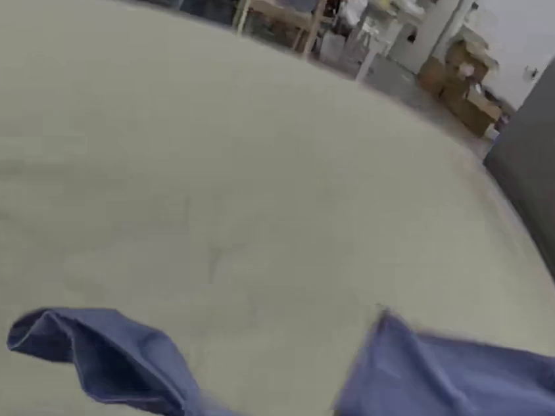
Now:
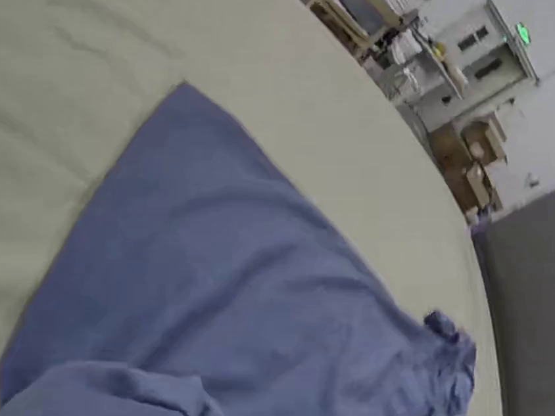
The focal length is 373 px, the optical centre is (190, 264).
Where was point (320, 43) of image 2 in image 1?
[248, 57]
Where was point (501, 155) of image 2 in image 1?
[490, 62]
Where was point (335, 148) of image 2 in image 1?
[282, 166]
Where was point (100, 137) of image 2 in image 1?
[16, 292]
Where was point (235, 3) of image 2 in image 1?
[138, 70]
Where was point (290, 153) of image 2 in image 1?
[223, 204]
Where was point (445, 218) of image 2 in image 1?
[446, 166]
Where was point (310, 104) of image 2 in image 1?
[243, 134]
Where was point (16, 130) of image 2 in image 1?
out of view
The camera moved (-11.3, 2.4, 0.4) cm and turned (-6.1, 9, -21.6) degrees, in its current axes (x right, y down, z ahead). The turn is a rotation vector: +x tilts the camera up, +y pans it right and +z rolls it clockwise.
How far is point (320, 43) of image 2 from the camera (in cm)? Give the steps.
Same point in image 1: (248, 57)
Lens distortion: too large to triangulate
Depth: about 79.4 cm
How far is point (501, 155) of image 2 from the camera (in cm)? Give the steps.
Same point in image 1: (490, 62)
Lens distortion: too large to triangulate
Depth: about 433.8 cm
